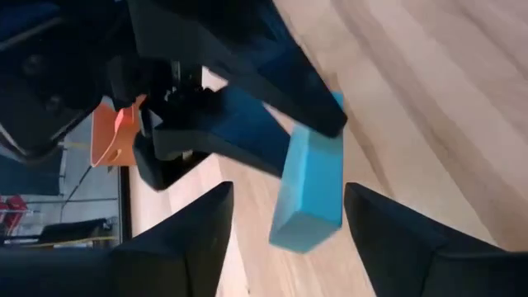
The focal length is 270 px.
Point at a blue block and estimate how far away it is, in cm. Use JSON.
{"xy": [308, 207], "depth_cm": 7.3}
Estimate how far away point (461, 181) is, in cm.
18.4
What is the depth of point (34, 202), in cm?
392.1
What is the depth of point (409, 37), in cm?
22.6
